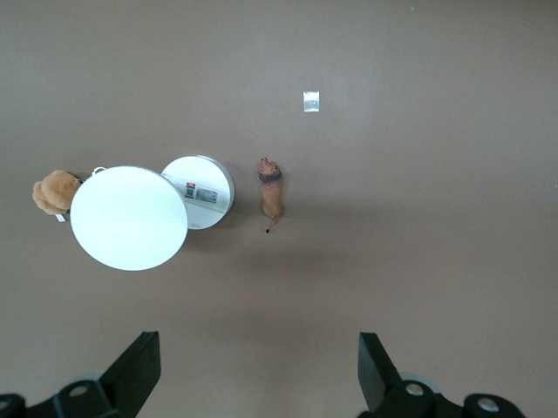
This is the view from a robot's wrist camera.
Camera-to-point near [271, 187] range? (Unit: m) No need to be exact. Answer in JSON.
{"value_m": 0.50}

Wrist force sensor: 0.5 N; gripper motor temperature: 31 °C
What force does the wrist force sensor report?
0.5 N

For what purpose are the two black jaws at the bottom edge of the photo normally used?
They are normally used to grasp and hold objects.

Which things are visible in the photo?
The photo shows two white round objects, a brown plush item, a small brown animal figure, a small pale square, and two black gripper jaws on a plain surface.

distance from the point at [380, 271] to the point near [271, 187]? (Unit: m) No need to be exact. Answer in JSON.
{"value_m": 0.24}

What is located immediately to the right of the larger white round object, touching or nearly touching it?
A smaller white cylindrical object

